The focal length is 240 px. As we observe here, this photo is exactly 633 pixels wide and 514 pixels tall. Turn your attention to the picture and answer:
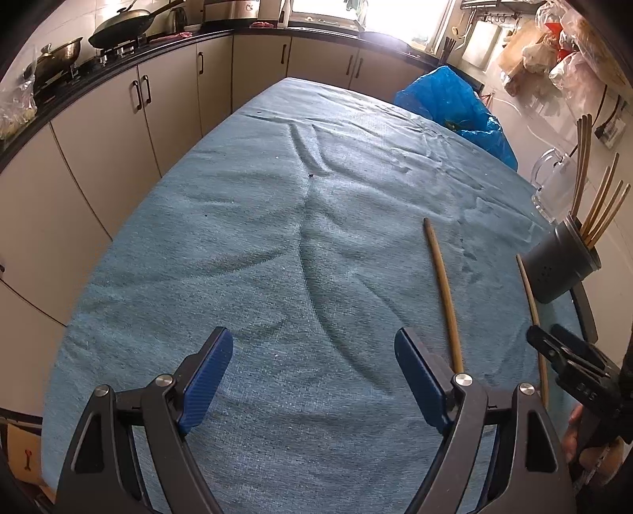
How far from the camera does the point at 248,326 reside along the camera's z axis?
143 millimetres

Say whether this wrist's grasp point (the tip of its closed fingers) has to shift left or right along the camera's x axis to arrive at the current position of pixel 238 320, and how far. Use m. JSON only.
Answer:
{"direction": "left", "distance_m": 0.047}

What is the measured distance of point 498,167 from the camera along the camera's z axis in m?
0.382

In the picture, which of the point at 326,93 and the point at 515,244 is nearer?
the point at 515,244

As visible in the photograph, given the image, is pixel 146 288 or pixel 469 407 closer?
pixel 469 407

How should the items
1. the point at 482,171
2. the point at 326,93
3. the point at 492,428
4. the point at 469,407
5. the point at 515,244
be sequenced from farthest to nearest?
the point at 326,93
the point at 482,171
the point at 515,244
the point at 492,428
the point at 469,407

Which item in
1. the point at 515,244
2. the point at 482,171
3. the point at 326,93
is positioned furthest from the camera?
the point at 326,93

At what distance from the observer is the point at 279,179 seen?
21.5 centimetres

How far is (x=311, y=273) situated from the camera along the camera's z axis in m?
0.171

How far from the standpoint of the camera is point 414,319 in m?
0.166

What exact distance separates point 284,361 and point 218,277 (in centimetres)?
7.0

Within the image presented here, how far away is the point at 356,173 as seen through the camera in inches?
9.55

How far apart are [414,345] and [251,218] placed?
5.87 inches

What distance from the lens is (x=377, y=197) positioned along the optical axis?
22.9 cm

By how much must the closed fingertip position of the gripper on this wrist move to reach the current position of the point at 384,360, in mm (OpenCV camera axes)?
(46, 28, 16)

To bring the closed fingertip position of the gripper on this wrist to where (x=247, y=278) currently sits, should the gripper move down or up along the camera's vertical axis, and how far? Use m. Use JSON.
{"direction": "up", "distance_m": 0.025}

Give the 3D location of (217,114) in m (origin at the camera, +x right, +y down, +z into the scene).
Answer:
(-0.587, -0.918, 1.189)

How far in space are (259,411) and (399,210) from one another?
0.209 meters

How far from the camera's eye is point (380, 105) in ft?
1.262

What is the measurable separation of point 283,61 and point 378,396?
5.011 ft

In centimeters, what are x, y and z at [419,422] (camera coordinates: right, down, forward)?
(7.0, 10.5, 12.6)

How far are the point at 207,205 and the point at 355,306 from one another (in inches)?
5.58

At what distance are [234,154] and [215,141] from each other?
3.7cm

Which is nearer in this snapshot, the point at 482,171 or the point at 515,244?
the point at 515,244

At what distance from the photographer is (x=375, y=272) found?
0.181m

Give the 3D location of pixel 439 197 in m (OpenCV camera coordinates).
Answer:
(0.150, -0.081, 0.256)

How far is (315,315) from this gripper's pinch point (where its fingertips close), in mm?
25
